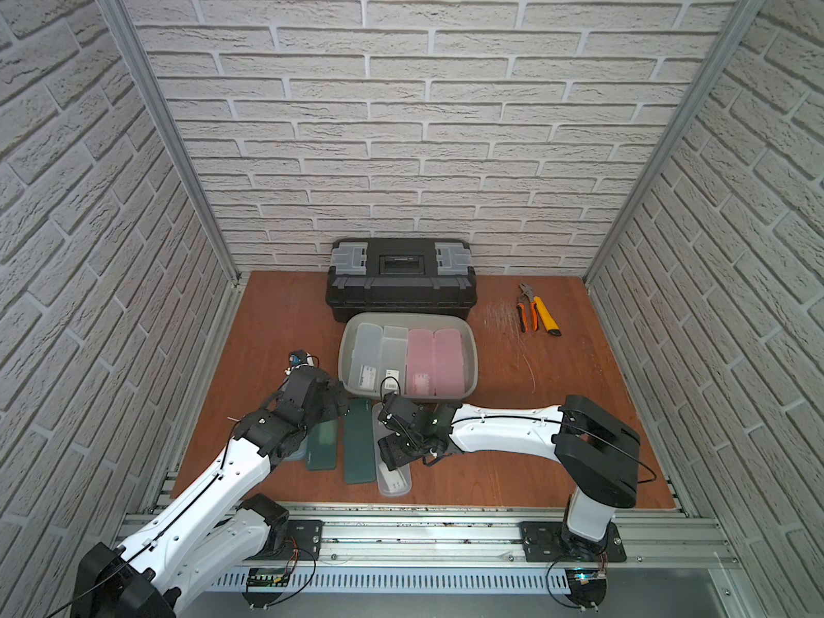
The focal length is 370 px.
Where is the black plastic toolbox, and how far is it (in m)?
(372, 275), 0.987 m
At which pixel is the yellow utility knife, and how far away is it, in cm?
(552, 328), 109.1 cm
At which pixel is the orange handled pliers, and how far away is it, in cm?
(528, 294), 118.4 cm
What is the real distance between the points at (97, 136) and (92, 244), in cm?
20.0
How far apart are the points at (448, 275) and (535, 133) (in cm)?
40.1
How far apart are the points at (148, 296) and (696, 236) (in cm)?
123.2
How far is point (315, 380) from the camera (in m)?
0.618
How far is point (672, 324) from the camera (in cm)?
89.6
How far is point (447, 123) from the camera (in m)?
0.889
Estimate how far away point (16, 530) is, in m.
0.549
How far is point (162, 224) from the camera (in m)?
0.896
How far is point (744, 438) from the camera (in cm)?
71.4
